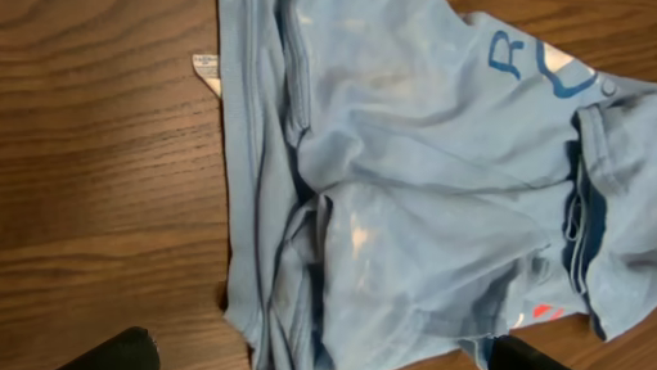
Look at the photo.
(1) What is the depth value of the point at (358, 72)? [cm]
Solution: About 23.2 cm.
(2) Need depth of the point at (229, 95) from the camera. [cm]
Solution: It's about 21.9 cm away.
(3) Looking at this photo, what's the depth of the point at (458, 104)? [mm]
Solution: Looks like 267 mm.
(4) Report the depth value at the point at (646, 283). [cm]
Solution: It's 34.6 cm away.
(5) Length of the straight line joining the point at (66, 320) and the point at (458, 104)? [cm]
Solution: About 25.0 cm, straight-line.
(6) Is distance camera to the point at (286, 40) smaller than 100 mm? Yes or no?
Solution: no
